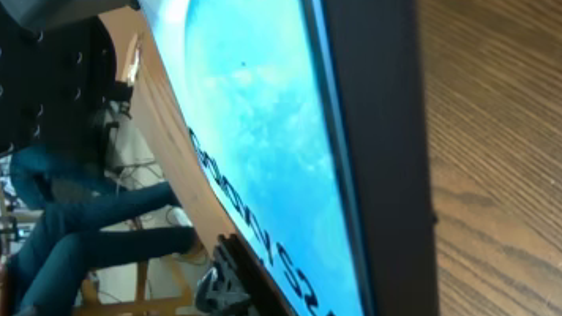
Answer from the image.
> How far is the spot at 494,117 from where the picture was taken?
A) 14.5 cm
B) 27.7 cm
B
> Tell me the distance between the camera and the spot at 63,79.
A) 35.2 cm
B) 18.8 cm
B
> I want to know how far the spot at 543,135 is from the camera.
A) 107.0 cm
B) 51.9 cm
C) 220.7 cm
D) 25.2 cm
D
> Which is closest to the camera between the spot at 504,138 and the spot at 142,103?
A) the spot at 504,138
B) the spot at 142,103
A
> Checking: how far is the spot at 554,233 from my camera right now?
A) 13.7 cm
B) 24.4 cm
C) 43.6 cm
B
